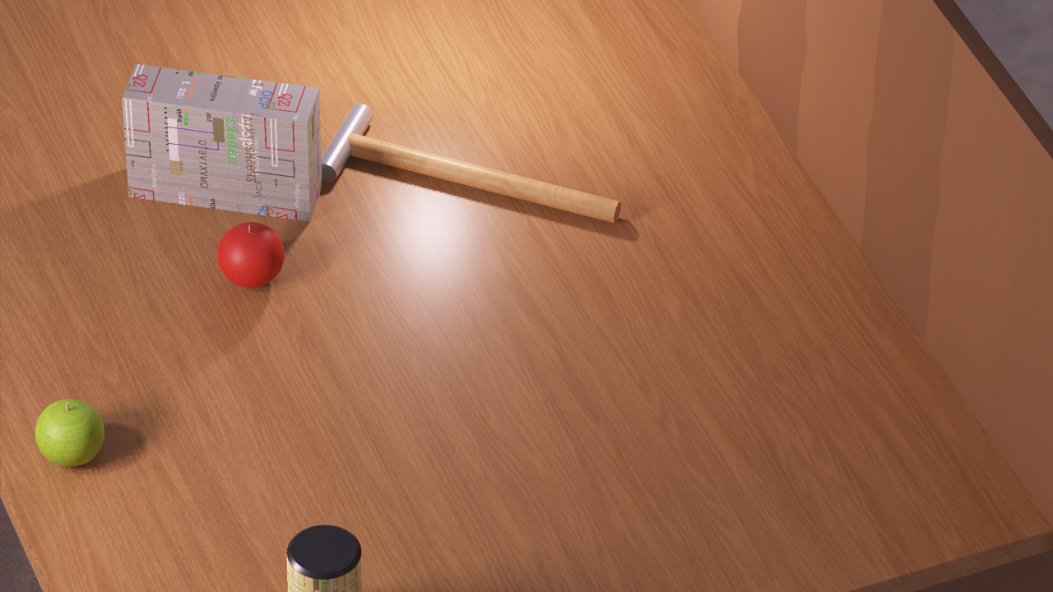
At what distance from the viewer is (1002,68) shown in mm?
4341

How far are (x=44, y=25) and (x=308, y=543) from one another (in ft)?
3.29

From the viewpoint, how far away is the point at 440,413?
4.59 metres

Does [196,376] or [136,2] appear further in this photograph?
[136,2]

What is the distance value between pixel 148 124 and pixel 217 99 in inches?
3.30

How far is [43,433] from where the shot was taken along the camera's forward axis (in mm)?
4488

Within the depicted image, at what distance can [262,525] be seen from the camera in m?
4.46

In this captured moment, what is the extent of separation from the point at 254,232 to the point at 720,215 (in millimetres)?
526

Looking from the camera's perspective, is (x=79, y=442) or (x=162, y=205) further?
(x=162, y=205)

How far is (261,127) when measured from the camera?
15.495ft

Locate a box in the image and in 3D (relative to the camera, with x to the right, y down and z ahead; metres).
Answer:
(223, 142), at (-0.332, -0.168, 4.749)

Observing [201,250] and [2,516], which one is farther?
[2,516]

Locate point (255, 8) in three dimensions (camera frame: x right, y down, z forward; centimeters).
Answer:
(-31.7, -33.7, 507.7)

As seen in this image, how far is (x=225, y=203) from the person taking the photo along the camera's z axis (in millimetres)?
4810

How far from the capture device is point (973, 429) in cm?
458.0

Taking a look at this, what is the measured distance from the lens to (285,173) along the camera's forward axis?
187.52 inches

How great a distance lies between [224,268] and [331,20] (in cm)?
47.8

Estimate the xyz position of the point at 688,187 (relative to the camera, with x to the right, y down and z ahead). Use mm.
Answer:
(182, -122, 4856)
